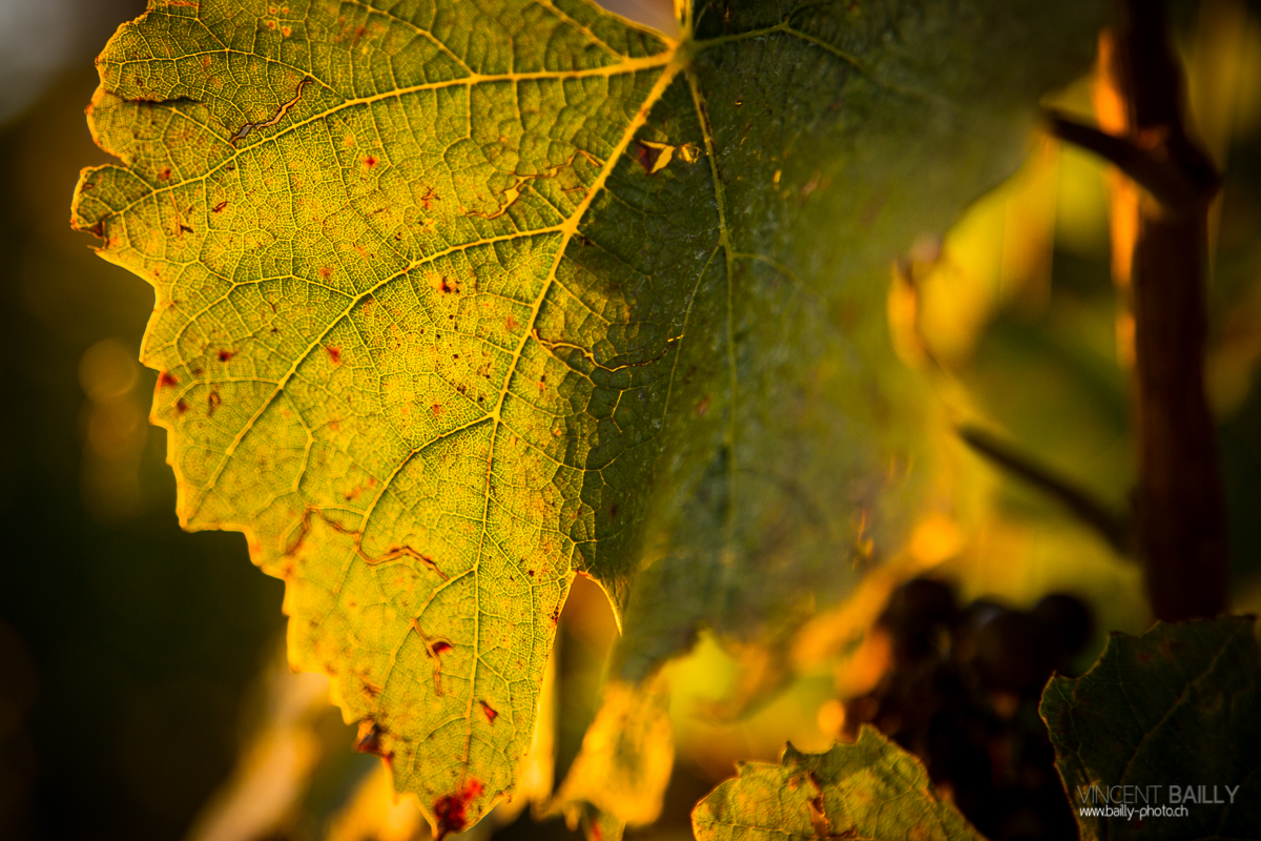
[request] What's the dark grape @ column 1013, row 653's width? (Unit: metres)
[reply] 0.013m
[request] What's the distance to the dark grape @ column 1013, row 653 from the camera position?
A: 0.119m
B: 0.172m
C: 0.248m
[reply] B
